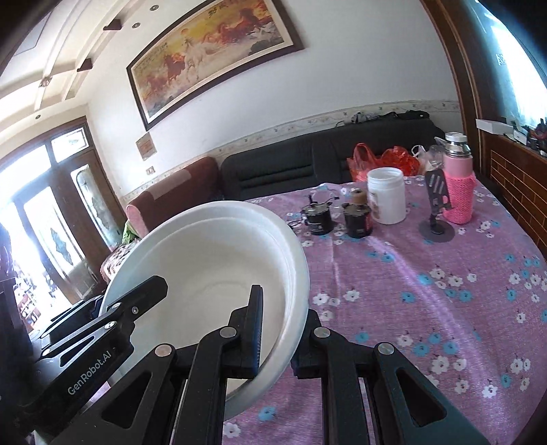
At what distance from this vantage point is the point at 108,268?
1949 mm

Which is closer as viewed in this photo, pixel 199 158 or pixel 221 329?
pixel 221 329

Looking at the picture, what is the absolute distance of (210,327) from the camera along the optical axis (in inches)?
5.97

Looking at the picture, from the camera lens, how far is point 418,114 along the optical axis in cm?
105.2

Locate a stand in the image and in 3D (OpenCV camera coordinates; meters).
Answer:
(438,202), at (0.319, -0.064, 0.301)

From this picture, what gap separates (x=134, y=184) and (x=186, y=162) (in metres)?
1.137

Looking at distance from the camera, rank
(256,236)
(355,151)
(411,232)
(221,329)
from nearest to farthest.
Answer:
(221,329) < (256,236) < (411,232) < (355,151)

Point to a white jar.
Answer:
(388, 195)

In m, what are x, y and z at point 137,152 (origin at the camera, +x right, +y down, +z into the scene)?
(-1.726, -1.097, 2.187)

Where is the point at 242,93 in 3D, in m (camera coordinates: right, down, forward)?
(-0.242, -1.238, 1.505)

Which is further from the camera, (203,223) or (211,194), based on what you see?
(211,194)

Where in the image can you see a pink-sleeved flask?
[460, 185]

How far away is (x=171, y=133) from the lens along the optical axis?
6.290ft

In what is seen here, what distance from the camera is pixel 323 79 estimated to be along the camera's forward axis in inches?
49.77

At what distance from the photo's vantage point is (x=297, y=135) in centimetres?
159.7

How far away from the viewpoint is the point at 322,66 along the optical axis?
3.934 ft

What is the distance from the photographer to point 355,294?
0.980ft

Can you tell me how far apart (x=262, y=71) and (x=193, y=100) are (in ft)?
2.444

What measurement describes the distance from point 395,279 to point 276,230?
26.9cm

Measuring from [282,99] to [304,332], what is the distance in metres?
1.804
